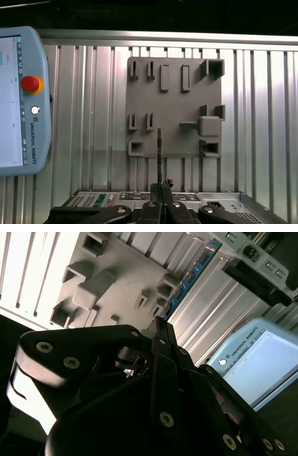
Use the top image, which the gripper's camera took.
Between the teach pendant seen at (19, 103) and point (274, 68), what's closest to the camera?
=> Looking at the teach pendant seen at (19, 103) and point (274, 68), what sits nearer the lens is the teach pendant seen at (19, 103).
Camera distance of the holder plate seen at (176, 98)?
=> The camera sees the holder plate seen at (176, 98) at a depth of 402 mm.
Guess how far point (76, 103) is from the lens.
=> The image puts point (76, 103) at a depth of 402 mm.
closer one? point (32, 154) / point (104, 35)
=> Between point (32, 154) and point (104, 35), the one closer to the camera is point (32, 154).
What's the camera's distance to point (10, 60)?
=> The estimated depth of point (10, 60) from the camera is 366 mm.
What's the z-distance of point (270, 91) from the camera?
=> Relative to the camera, point (270, 91) sits at a depth of 417 mm.
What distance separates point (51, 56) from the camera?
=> From the viewpoint of this photo, point (51, 56) is 404 mm away.
